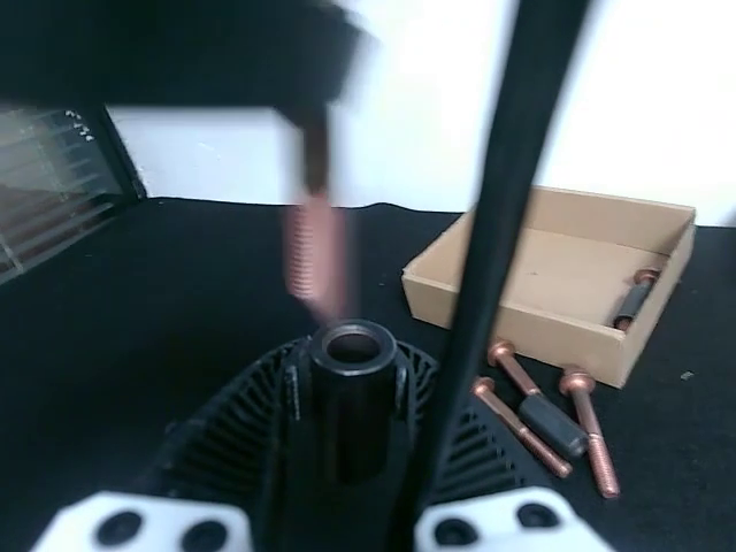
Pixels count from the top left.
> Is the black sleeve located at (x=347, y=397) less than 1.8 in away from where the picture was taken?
no
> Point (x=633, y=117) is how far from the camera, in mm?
388
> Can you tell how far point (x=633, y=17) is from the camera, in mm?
351
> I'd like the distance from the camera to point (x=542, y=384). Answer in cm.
30.0
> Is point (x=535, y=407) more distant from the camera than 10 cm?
yes
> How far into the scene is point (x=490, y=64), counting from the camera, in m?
0.413
